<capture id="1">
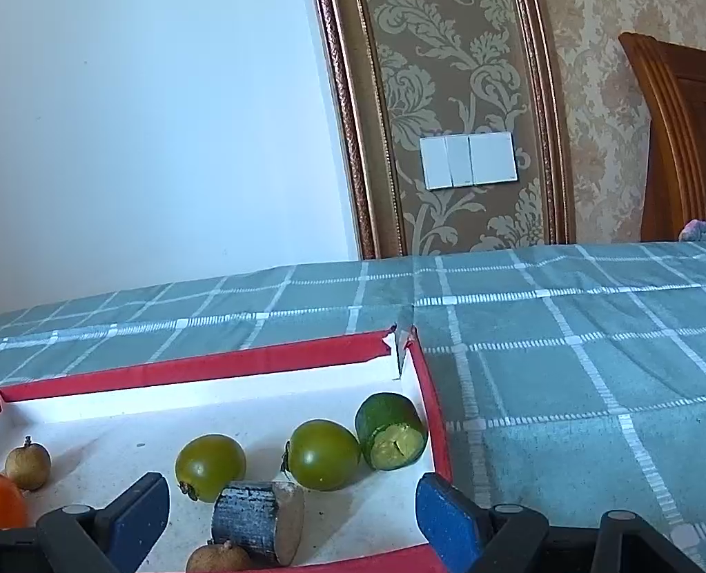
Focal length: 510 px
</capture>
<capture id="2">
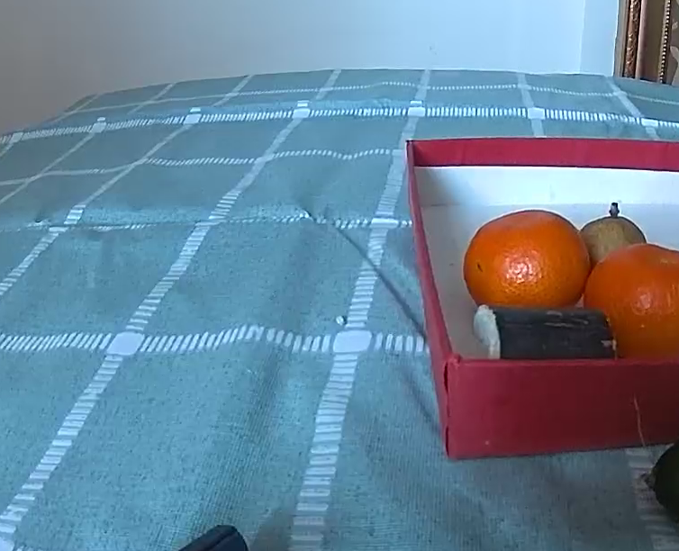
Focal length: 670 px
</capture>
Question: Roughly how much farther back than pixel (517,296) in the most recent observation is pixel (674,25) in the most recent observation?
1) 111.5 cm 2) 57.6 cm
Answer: 2

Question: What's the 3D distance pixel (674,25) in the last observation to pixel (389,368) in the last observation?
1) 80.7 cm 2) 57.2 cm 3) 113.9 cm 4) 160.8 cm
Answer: 1

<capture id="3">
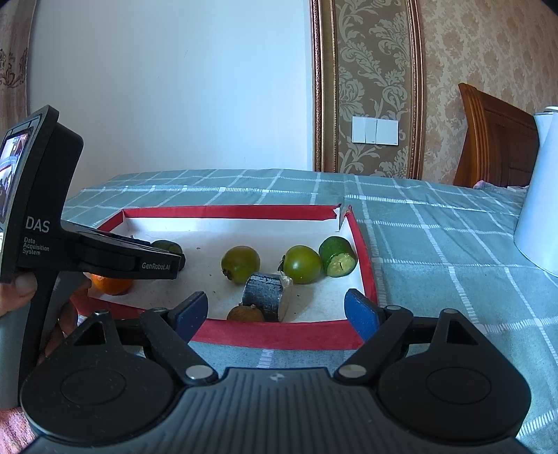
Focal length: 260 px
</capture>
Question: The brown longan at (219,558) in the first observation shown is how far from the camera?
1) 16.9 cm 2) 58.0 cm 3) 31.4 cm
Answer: 1

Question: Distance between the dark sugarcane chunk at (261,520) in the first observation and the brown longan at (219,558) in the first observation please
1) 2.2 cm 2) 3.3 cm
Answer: 1

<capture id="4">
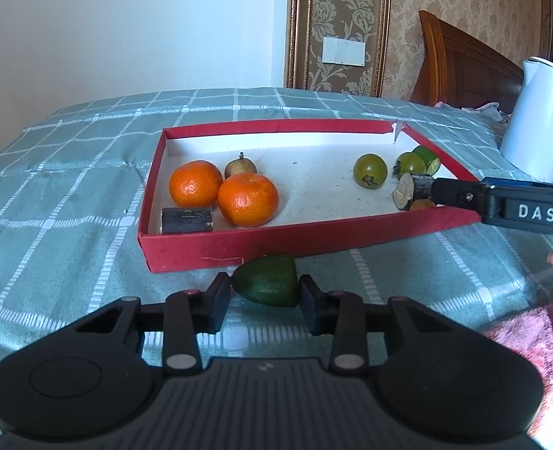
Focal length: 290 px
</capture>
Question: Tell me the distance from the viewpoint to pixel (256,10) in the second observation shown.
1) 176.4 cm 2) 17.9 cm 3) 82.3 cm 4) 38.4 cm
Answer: 3

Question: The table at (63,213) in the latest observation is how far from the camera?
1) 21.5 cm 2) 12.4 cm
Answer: 1

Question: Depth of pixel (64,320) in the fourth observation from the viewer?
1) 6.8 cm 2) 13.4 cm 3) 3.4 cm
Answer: 2

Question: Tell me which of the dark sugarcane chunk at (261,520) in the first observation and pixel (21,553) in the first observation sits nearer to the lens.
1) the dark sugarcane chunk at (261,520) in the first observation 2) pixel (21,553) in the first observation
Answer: 2

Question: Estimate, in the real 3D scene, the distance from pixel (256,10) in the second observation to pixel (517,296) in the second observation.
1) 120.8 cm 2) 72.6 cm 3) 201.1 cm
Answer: 2

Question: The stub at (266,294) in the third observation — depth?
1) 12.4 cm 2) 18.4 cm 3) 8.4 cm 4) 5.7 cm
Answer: 2

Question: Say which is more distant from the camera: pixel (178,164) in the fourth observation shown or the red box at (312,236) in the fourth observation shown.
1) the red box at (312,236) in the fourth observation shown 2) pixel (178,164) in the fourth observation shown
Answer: 2

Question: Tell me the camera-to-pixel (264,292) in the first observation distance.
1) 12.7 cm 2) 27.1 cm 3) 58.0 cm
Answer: 3

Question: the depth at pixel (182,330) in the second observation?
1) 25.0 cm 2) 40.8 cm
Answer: 1

